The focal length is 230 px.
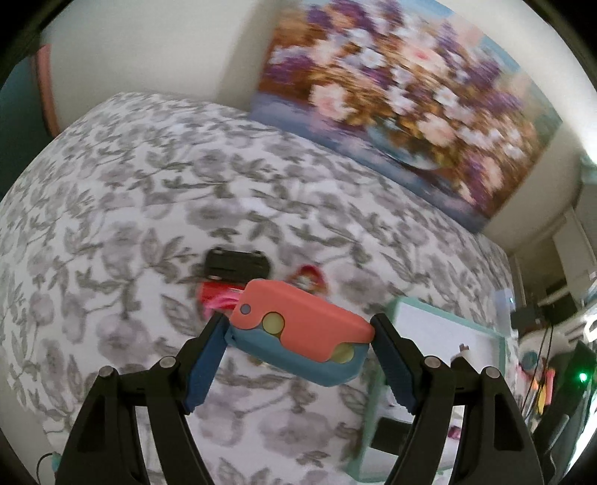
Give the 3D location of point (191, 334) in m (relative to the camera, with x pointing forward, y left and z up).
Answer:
(0.210, 0.111, -0.081)

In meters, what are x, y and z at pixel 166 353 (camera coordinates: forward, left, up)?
(0.193, 0.134, -0.099)

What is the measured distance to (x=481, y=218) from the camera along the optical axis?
1.326 ft

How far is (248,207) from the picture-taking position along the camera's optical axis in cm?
30.1

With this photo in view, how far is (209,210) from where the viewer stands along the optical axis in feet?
0.930

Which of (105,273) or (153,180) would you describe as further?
(153,180)

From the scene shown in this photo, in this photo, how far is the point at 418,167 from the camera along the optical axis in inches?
15.38

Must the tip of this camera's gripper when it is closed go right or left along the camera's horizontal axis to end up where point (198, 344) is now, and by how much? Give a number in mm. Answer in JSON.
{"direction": "left", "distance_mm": 38}

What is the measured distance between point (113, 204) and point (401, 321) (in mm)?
438

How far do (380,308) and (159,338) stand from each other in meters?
0.267

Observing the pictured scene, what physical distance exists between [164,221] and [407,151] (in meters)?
0.433

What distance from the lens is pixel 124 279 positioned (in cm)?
21.2

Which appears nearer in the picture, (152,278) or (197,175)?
(152,278)

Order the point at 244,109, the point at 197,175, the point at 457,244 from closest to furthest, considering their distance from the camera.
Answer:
the point at 197,175, the point at 457,244, the point at 244,109

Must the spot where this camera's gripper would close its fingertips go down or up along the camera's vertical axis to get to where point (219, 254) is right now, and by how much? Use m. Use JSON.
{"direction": "up", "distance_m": 0.036}

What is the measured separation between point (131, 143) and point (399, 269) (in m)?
0.526

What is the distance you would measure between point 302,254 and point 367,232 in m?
0.116

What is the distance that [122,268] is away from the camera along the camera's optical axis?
21.7cm

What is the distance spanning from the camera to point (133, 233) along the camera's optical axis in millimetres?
240

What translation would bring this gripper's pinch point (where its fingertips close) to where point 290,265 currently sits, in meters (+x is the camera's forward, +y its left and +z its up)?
(0.148, 0.008, 0.023)

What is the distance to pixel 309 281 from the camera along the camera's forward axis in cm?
23.8

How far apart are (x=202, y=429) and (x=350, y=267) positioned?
0.264 metres

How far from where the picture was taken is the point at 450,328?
0.952 ft

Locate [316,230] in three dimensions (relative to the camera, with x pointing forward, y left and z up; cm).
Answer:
(31.4, -2.6, 3.6)

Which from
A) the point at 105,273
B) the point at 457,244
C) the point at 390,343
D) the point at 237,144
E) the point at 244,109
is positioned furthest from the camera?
the point at 244,109

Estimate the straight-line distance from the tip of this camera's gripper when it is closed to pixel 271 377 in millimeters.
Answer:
124
